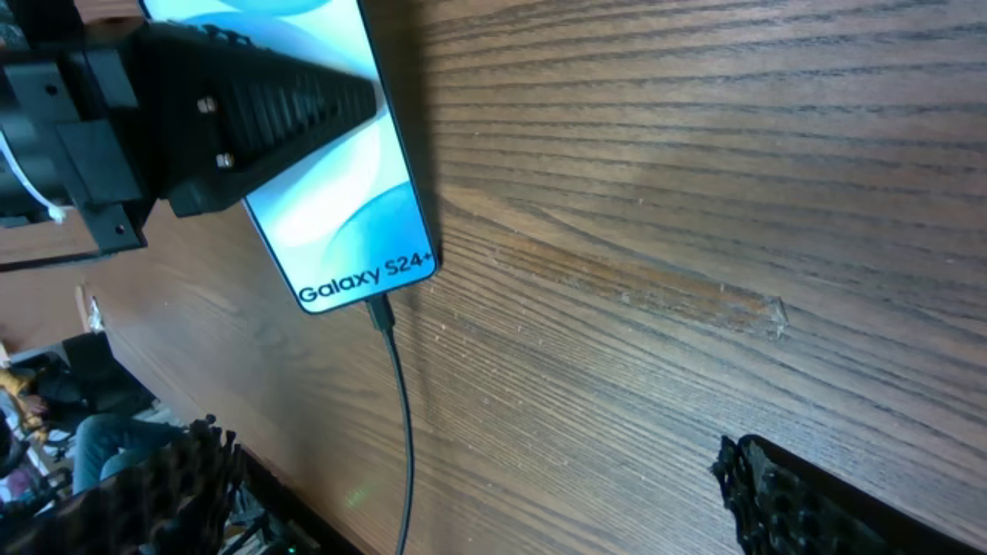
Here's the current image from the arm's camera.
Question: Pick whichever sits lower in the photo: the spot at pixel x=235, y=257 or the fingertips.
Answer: The fingertips are lower in the photo.

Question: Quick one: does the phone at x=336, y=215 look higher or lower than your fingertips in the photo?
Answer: The phone at x=336, y=215 is higher in the photo.

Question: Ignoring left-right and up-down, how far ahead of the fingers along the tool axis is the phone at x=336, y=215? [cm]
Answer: 15.8 centimetres more.

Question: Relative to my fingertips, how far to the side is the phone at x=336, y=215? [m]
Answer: For the phone at x=336, y=215: 0.074 metres left.

